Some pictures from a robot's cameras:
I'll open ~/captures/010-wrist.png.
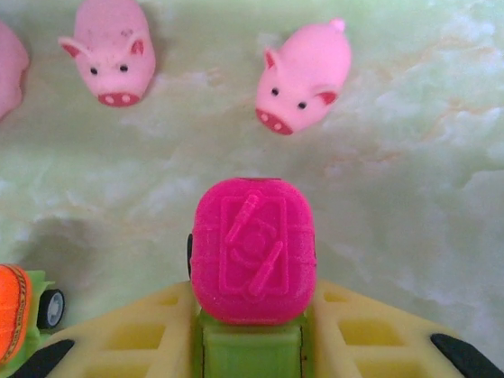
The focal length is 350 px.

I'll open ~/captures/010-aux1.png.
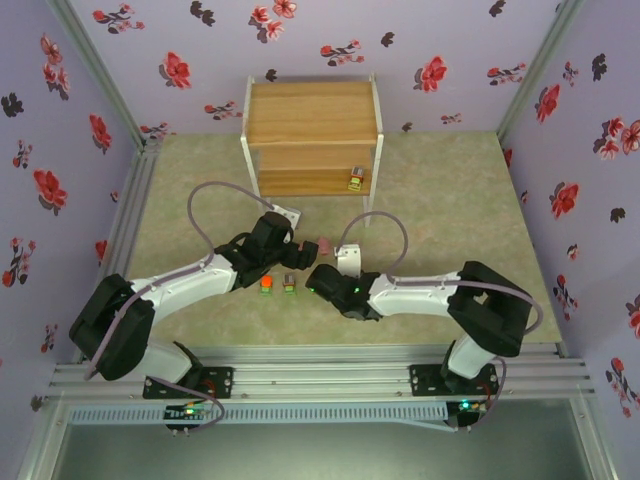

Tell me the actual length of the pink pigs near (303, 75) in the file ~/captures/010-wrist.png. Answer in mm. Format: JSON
{"value_mm": 45}
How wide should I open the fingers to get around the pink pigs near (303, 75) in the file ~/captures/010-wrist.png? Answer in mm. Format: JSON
{"value_mm": 32}
